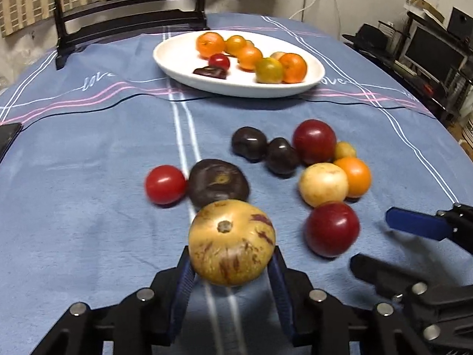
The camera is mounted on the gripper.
The width of the streaked yellow fruit near (231, 240) is 42 mm.
Of the plate near (169, 57) and the streaked yellow fruit near (231, 240), the lower depth value goes to the streaked yellow fruit.
